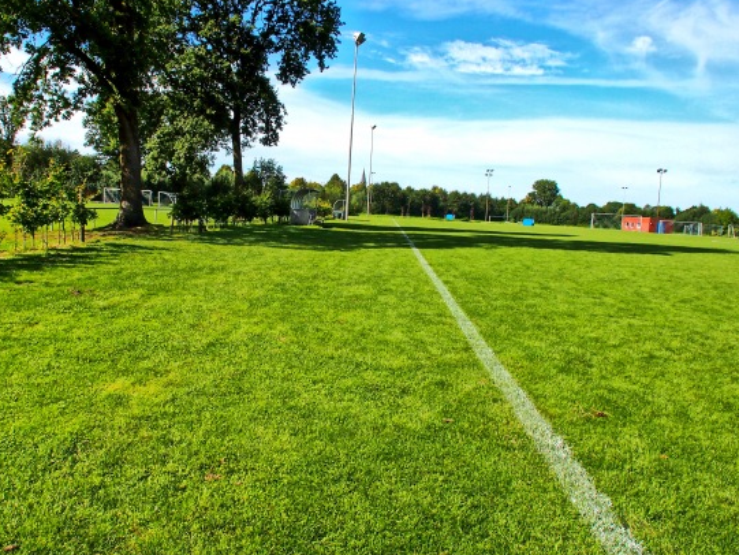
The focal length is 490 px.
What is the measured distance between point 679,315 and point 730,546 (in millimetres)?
6468

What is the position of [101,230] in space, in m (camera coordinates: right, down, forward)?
(-9.22, -1.62, 16.88)

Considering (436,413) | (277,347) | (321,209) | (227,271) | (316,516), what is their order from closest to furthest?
(316,516) < (436,413) < (277,347) < (227,271) < (321,209)

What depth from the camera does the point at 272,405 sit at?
361 centimetres

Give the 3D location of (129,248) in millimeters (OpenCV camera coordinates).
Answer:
(-6088, -743, 12425)

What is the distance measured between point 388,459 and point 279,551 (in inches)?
36.4

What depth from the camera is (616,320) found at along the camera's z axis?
719 centimetres

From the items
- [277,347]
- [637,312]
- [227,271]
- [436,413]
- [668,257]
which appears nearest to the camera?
[436,413]

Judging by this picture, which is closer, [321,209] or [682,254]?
[682,254]

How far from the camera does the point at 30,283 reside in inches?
282

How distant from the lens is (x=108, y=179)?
74187mm

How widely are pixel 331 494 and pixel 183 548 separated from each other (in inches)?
29.0

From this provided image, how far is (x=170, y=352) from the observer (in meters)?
4.71

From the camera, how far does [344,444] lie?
121 inches

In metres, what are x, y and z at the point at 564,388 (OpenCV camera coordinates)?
(1.69, 0.97, 4.29)

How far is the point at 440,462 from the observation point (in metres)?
2.92

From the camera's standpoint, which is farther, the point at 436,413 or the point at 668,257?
the point at 668,257

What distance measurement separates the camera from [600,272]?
1296cm

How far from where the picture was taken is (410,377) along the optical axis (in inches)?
171

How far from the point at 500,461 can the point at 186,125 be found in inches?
1253

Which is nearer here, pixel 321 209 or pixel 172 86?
pixel 172 86

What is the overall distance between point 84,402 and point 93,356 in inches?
42.7

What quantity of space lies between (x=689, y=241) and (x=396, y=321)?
42.1 metres
